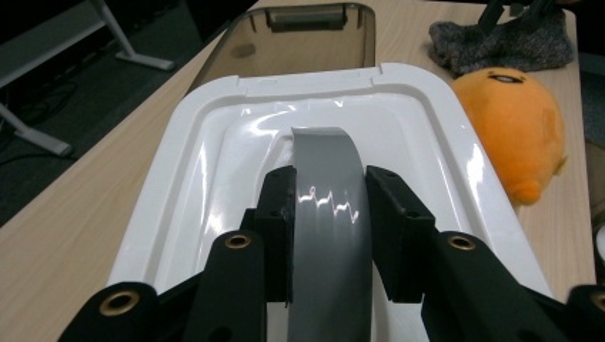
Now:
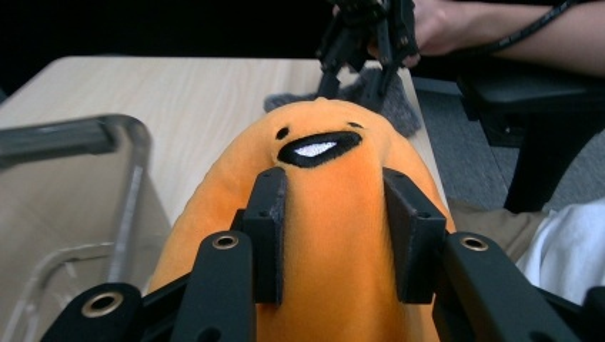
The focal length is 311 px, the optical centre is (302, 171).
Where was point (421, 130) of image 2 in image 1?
[573, 63]
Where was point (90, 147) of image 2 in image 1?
[331, 24]
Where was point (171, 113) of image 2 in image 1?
hidden
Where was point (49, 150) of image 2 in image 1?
[308, 23]
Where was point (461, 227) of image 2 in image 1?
[592, 159]
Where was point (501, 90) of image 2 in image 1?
out of view
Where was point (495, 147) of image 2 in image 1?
out of view
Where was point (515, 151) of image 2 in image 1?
out of view
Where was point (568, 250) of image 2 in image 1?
out of view
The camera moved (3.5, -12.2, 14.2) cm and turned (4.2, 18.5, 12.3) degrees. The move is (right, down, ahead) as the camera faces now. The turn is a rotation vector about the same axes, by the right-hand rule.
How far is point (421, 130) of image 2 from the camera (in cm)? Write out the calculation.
In image 1: (573, 63)
Lens distortion: small
Without the rotation = (573, 63) rotated by (-4.2, -18.5, -12.3) degrees = (408, 69)
Parallax in y = 69 - 130 = -61 px
Pixels from centre = 69 - 171 = -102 px
Depth = (focal length × move down - pixels from centre × move ahead) / parallax = (311 × (-12.2) - (-102) × 14.2) / (-61) = (-3794.2 - (-1448.4)) / (-61) = -2345.8 / (-61) = 38.5 cm
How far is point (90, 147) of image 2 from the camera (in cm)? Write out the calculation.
In image 1: (331, 24)
Lens distortion: small
Without the rotation = (331, 24) rotated by (-4.2, -18.5, -12.3) degrees = (200, 54)
Parallax in x = 200 - 90 = 110 px
Pixels from centre = 200 - 302 = -102 px
Depth = (focal length × move right - pixels from centre × move ahead) / parallax = (311 × 3.5 - (-102) × 14.2) / 110 = (1088.5 - (-1448.4)) / 110 = 2536.9 / 110 = 23.1 cm
